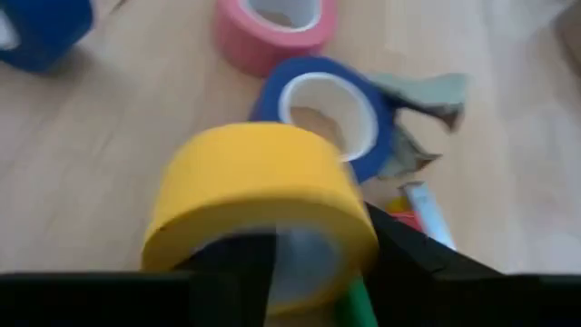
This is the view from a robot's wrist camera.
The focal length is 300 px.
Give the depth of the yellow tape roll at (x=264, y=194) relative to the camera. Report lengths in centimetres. That's 6 centimetres.
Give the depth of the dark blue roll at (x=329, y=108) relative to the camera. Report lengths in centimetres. That's 14 centimetres.
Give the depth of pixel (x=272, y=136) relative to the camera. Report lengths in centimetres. That's 7 centimetres.
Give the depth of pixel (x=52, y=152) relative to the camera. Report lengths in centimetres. That's 11 centimetres.
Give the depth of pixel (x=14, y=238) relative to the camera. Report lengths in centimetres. That's 9 centimetres.
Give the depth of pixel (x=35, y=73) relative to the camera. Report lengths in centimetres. That's 11 centimetres.
